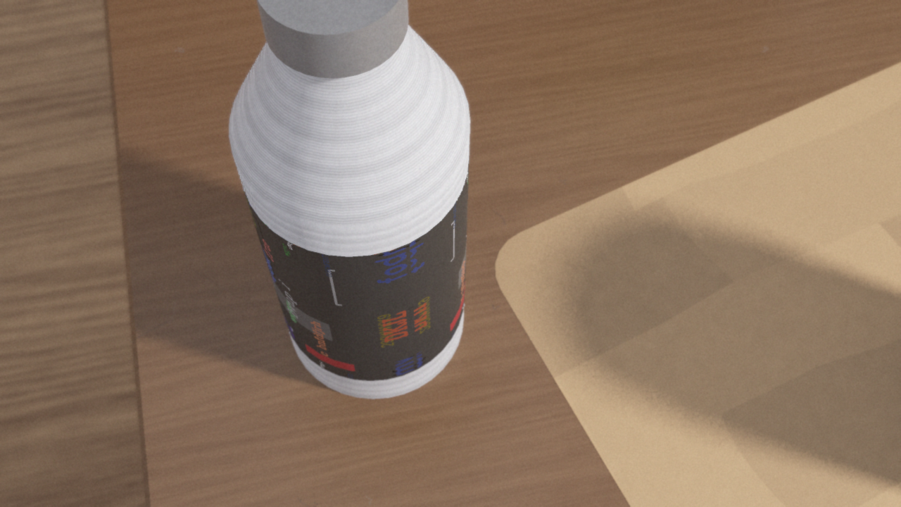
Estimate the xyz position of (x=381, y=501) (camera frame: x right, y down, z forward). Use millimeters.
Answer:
(-21, 74, 308)

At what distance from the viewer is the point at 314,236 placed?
237 millimetres

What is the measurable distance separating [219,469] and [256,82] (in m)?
0.14

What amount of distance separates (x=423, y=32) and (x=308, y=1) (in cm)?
20.1

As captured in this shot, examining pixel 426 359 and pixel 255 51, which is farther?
pixel 255 51

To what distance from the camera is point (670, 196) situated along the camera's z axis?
1.182 feet

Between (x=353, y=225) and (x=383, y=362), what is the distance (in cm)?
7.8

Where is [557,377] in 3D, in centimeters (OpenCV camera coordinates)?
(3.4, 3.9, 32.7)

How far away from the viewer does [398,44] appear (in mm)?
209

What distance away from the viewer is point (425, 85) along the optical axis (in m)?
0.23

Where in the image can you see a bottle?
(357, 190)

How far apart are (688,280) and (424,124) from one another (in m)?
0.15

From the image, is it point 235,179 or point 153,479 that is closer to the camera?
point 153,479

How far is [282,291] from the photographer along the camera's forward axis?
0.921 feet

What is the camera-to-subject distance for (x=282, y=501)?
30.8 centimetres

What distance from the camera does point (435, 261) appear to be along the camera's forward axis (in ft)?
0.86

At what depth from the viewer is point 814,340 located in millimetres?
334

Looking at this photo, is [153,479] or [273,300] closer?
[153,479]
